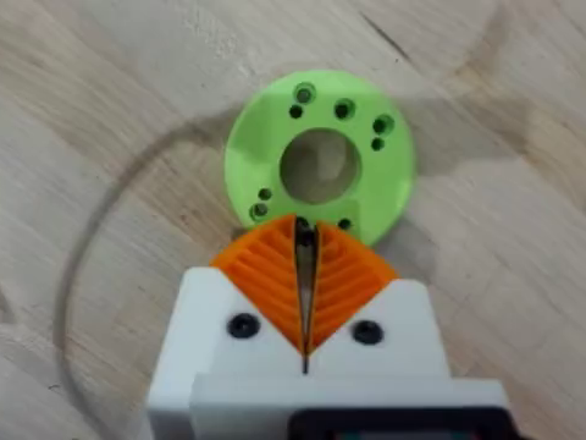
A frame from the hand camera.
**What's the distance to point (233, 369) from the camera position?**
approximately 12.5 centimeters

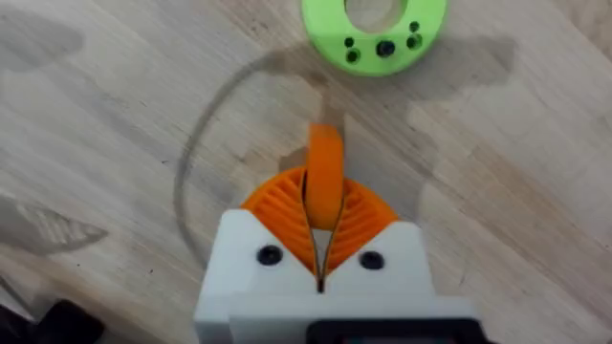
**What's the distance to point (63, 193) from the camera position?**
approximately 26.8 centimeters

